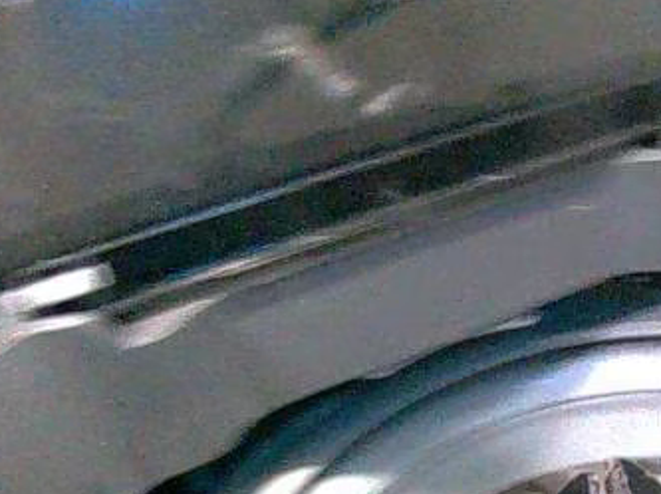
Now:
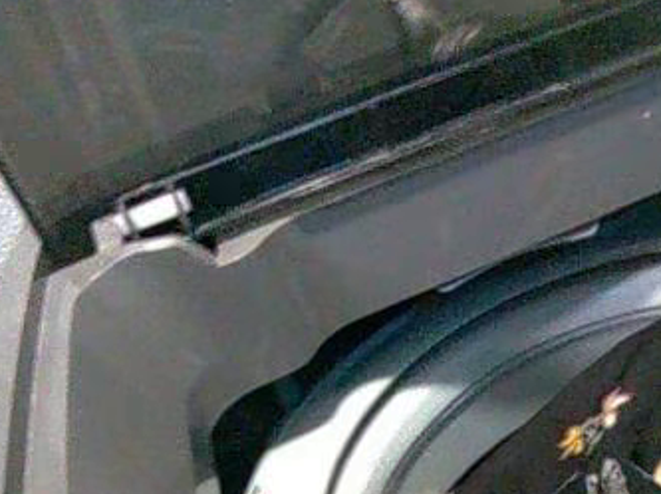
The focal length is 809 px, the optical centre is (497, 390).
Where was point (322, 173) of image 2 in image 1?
[245, 255]
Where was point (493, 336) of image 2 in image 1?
[423, 425]
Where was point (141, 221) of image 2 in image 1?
[44, 298]
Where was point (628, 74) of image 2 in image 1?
[563, 167]
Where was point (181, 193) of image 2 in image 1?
[89, 270]
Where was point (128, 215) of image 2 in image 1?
[29, 291]
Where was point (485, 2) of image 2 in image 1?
[422, 93]
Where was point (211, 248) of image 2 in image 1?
[124, 327]
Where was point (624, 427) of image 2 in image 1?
out of view
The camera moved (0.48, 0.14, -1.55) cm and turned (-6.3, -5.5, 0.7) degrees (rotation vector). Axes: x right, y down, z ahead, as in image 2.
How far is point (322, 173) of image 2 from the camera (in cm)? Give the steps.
Match in image 1: (245, 255)
Lens distortion: small
With the camera's turn undone = (245, 255) rotated by (6.3, 5.5, -0.7) degrees = (321, 169)
Parallax in y = 169 - 173 = -4 px, too small to triangulate
Depth by eye ≈ 40.0 cm
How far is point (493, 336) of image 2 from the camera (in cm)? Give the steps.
Match in image 1: (423, 425)
Lens distortion: small
With the camera's turn undone = (423, 425) rotated by (6.3, 5.5, -0.7) degrees = (501, 336)
Parallax in x = 501 - 493 = 8 px, too small to triangulate
Depth by eye ≈ 49.0 cm
